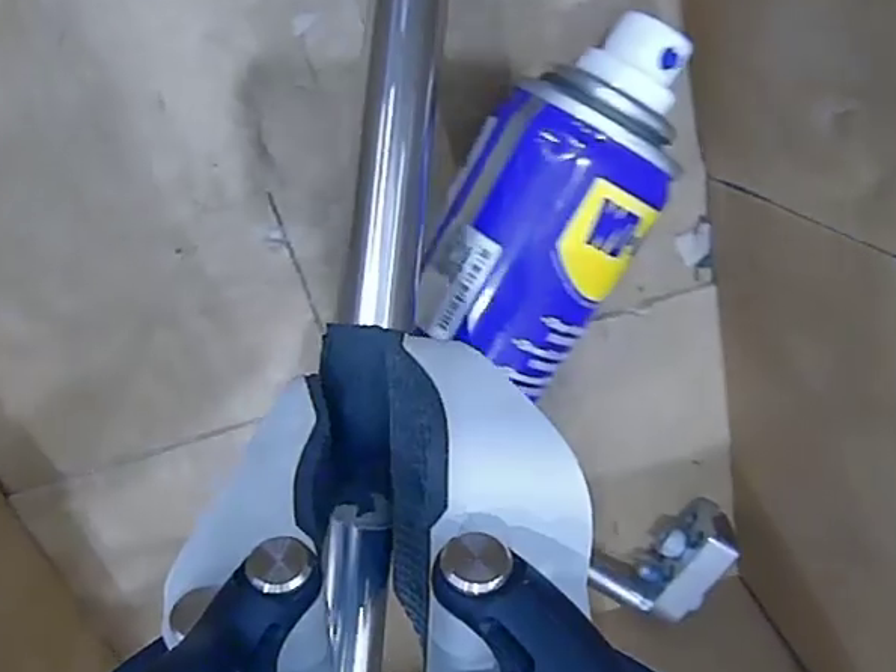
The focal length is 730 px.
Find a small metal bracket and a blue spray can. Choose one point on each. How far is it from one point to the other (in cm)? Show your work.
Small metal bracket: at (685, 550), depth ~ 22.6 cm
Blue spray can: at (560, 217), depth ~ 14.8 cm
Offset in the image plane ~ 10.2 cm
Depth offset = 22.6 - 14.8 = 7.8 cm
Distance = sqrt(offset in the image plane**2 + depth offset**2) = sqrt(10.2**2 + 7.8**2) = 12.8 cm
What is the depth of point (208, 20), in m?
0.168
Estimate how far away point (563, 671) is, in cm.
7.7
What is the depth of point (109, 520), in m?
0.227
